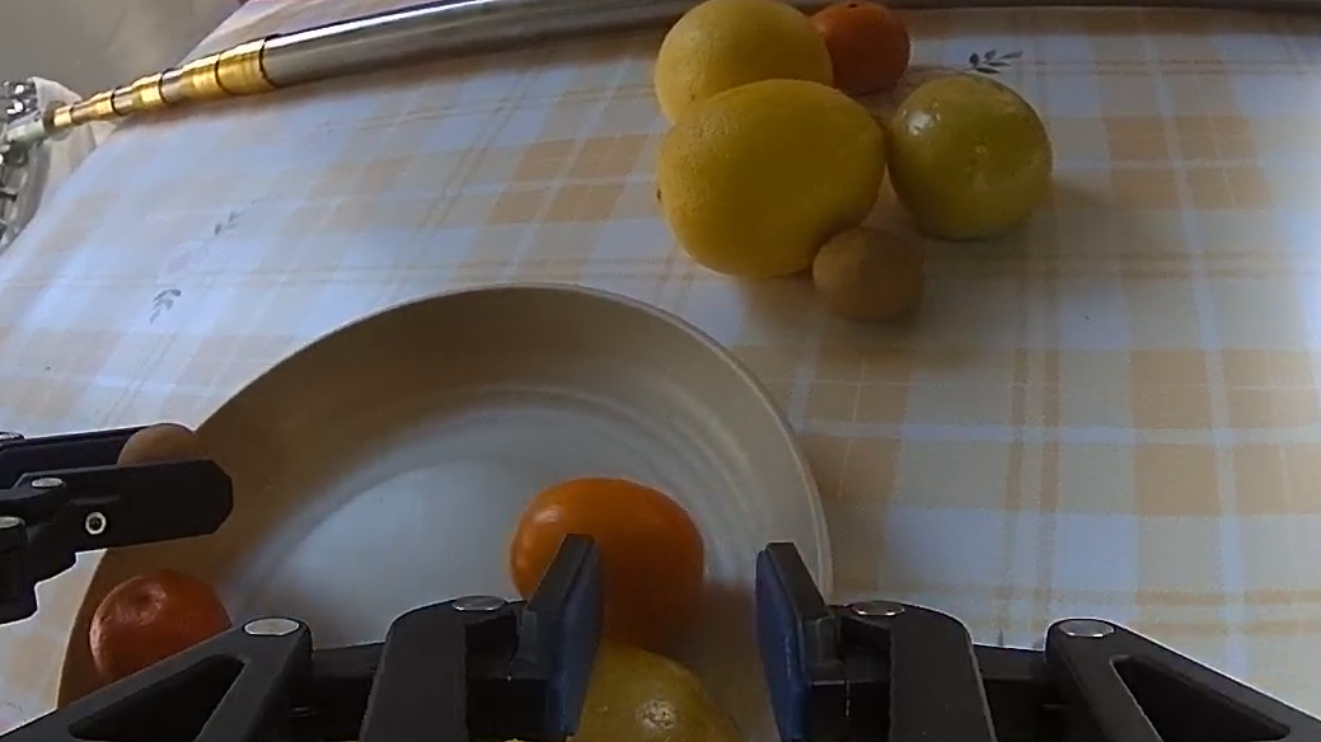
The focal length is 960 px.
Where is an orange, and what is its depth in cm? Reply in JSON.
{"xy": [867, 42], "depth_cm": 32.9}
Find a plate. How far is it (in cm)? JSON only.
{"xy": [388, 455], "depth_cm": 26.5}
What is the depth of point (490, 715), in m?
0.089
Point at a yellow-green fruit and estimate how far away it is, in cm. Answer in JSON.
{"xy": [769, 168], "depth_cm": 26.0}
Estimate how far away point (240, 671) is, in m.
0.077
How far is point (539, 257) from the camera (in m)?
0.330
